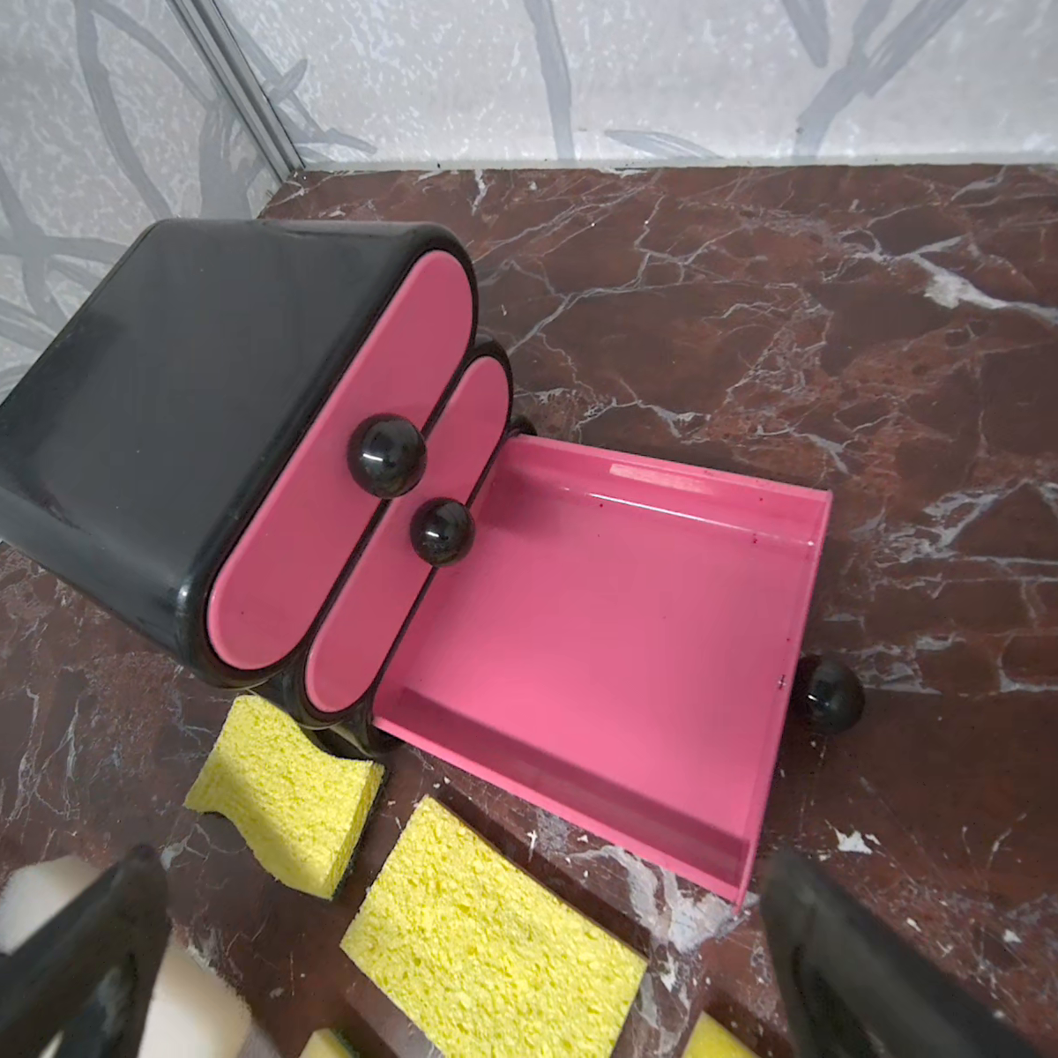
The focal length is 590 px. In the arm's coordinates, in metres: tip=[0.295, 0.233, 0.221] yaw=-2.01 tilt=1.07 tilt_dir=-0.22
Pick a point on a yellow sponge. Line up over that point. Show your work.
Yellow sponge: at (497, 967)
Going straight down, the gripper lands at: (638, 917)
Error right in the picture: about -0.060 m
Error up in the picture: about -0.017 m
Picture right, in the arm's axes = (cos(yaw), sin(yaw)) = (cos(-2.01), sin(-2.01)) = (-0.425, -0.905)
Picture up, in the arm's axes = (-sin(yaw), cos(yaw)) = (0.905, -0.425)
Move = error right * picture right + error up * picture up = -0.060 * (-0.425, -0.905) + (-0.017) * (0.905, -0.425) = (0.010, 0.062) m
Target = tip + move = (0.295, 0.233) + (0.010, 0.062) = (0.305, 0.295) m
Distance to move = sqrt(0.010^2 + 0.062^2) = 0.063 m
Lined up before the move (within 0.02 m)? 0.063 >= 0.02, so no
